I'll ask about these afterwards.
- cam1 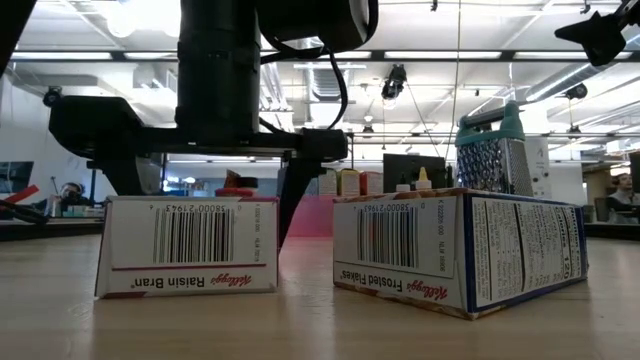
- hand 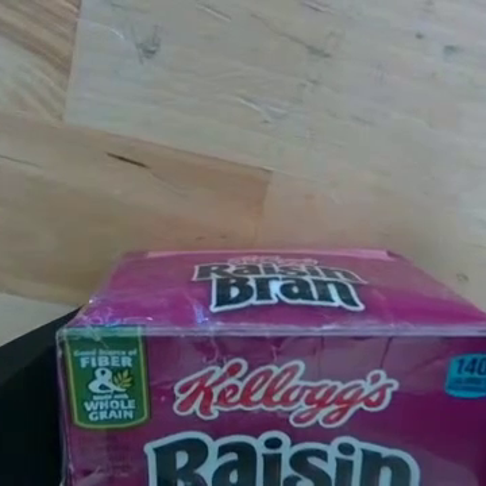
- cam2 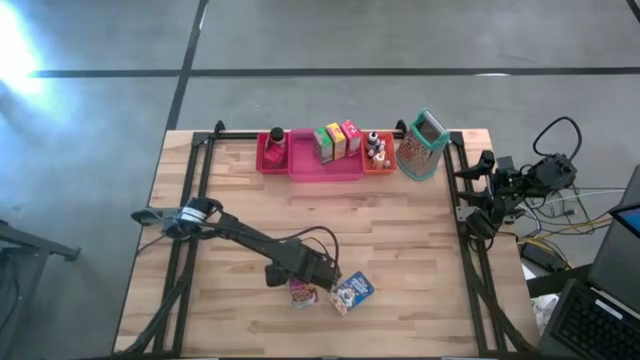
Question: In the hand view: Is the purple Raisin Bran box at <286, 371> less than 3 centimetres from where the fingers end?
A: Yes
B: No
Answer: B

